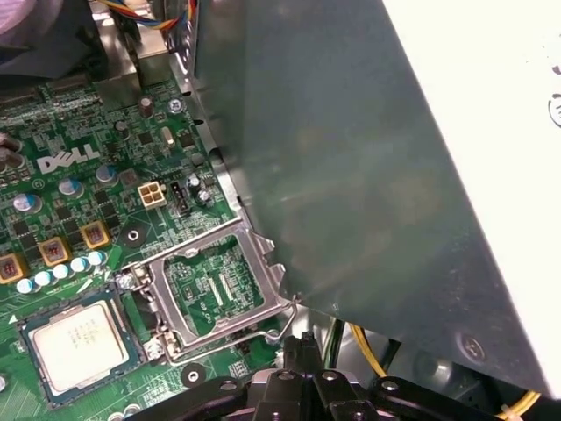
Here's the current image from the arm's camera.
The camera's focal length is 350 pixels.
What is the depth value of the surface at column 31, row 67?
In camera coordinates, the surface at column 31, row 67 has a depth of 11.7 centimeters.
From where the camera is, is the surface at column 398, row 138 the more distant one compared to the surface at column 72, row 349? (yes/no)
No.
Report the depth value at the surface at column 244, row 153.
By my estimate, the surface at column 244, row 153 is 15.6 centimeters from the camera.
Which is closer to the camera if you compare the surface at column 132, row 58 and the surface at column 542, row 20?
Of the two, the surface at column 132, row 58 and the surface at column 542, row 20, the one nearest the camera is the surface at column 542, row 20.
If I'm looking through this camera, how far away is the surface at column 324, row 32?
In this image, the depth of the surface at column 324, row 32 is roughly 7.0 centimeters.
